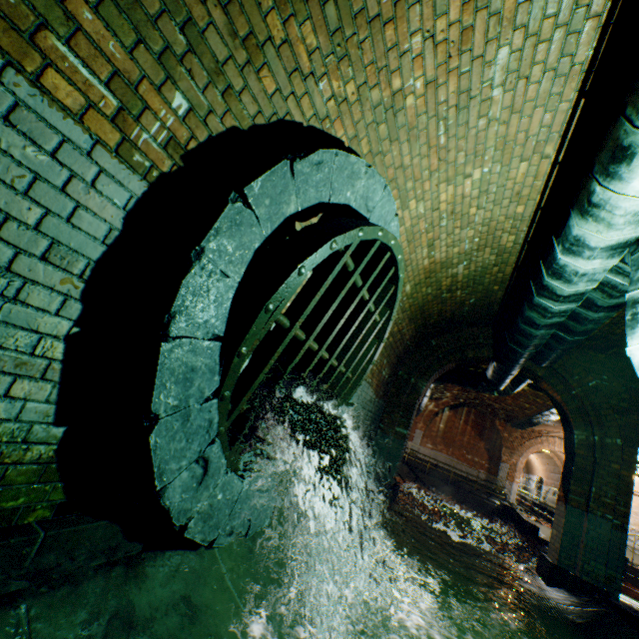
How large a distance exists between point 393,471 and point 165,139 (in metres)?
7.79

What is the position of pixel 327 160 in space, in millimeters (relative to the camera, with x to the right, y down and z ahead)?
(59, -1111, 2229)

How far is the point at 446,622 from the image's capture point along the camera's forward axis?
11.8 feet

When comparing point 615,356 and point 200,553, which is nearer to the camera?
point 200,553

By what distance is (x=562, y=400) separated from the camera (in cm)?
684

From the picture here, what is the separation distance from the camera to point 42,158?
1209mm

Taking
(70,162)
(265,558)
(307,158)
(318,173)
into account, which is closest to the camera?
(70,162)

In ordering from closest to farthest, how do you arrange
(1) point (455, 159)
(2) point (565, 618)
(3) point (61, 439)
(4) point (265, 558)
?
(3) point (61, 439)
(4) point (265, 558)
(1) point (455, 159)
(2) point (565, 618)

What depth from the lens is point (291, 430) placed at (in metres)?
3.33

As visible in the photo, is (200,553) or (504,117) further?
(504,117)

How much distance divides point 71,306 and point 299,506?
11.5 feet

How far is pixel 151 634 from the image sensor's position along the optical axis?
1.66 metres

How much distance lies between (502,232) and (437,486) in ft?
57.1

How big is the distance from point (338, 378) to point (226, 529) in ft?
5.92

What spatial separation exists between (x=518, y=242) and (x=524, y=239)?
91mm

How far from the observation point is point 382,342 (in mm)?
4000

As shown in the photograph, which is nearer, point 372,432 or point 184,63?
point 184,63

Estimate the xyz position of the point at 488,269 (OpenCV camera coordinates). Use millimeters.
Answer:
(2835, -845, 5352)

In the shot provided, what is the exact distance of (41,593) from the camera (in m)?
1.44

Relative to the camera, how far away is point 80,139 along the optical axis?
4.24 feet

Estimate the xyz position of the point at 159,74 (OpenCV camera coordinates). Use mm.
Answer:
(-735, -1124, 1465)

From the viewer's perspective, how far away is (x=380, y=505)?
6.70 metres

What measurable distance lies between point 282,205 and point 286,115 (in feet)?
2.08
